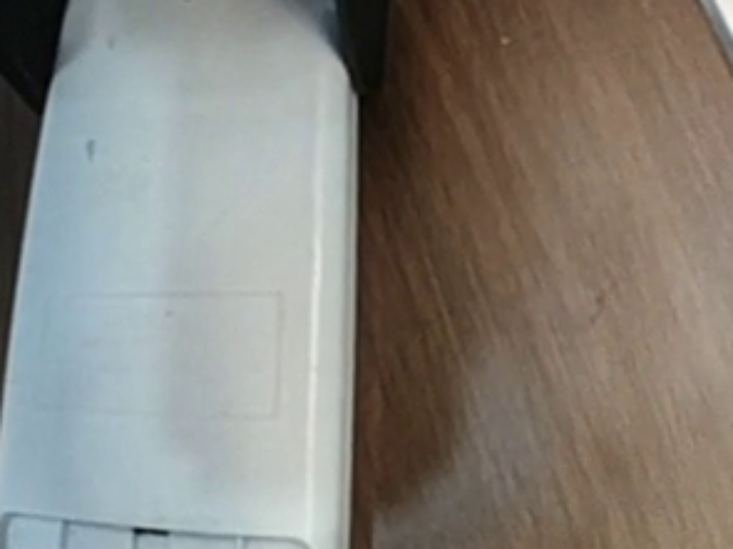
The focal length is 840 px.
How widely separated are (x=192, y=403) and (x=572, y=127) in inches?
3.06

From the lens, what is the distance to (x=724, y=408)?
0.403ft

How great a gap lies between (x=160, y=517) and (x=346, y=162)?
2.35 inches

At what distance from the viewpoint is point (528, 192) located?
0.138 meters

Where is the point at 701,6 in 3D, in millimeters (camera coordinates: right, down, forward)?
(64, -49, 144)

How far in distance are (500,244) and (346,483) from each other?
0.046 meters

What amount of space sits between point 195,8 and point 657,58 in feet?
0.271

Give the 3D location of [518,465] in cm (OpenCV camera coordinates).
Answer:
(2.3, 2.9, 12.5)

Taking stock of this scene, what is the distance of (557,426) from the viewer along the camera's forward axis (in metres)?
0.126

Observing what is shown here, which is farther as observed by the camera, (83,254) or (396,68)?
(396,68)

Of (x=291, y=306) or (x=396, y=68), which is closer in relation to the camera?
(x=291, y=306)

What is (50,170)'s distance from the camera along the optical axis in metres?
0.131

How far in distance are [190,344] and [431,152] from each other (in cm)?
5.3

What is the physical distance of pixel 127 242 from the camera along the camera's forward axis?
125 mm

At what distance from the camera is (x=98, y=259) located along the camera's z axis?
4.90 inches

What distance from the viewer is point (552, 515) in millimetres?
122

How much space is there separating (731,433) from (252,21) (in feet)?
0.334

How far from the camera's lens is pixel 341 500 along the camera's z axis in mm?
114

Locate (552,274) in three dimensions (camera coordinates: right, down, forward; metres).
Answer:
(0.030, 0.000, 0.133)

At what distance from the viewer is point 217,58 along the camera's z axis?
0.131 meters
